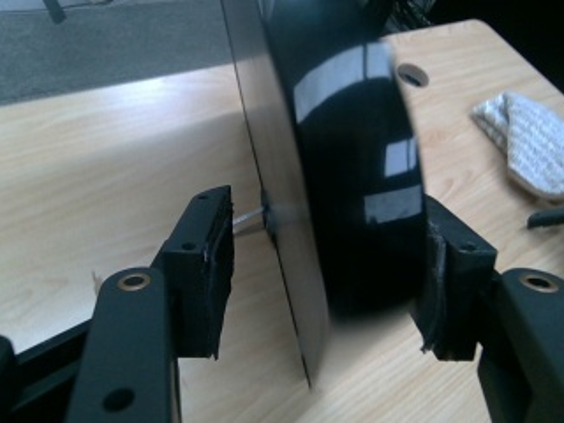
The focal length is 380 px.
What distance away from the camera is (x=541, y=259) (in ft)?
1.42

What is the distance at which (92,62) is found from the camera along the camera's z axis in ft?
4.13

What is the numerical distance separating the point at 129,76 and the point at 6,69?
0.36 m

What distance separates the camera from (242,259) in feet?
1.12

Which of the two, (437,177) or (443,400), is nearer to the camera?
(443,400)

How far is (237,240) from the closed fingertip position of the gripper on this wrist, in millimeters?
244

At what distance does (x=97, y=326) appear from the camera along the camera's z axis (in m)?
0.06

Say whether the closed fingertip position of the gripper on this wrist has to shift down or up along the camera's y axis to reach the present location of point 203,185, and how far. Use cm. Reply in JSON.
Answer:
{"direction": "up", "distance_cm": 2.7}

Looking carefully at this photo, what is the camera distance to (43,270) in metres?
0.29

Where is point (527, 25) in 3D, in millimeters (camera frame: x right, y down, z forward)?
(758, -574, 1193)

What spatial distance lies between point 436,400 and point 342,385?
0.08 metres

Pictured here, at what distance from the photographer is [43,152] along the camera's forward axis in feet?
1.13

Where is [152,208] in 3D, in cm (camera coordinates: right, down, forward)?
(-11.8, -0.2, 34.4)

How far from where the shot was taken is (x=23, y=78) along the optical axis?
3.800ft

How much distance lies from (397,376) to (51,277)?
0.959 ft

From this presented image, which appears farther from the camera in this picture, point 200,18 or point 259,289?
point 200,18

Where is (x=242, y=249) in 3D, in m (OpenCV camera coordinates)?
(-0.036, 0.034, 0.346)

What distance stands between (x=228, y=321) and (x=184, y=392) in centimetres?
6.1

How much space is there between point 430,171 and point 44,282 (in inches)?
16.17

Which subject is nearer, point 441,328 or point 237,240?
point 441,328

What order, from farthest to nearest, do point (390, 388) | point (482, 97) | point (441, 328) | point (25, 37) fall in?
point (25, 37)
point (482, 97)
point (390, 388)
point (441, 328)

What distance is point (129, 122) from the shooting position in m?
0.39

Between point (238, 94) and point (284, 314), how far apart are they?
257 millimetres

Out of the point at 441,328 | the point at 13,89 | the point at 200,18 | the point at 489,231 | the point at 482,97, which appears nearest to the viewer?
the point at 441,328

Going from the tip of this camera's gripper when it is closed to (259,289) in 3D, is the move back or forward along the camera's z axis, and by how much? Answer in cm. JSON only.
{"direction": "forward", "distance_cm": 21.9}

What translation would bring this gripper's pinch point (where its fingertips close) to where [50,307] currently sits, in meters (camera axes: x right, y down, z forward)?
(-0.182, 0.071, 0.170)

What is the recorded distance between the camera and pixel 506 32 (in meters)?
1.25
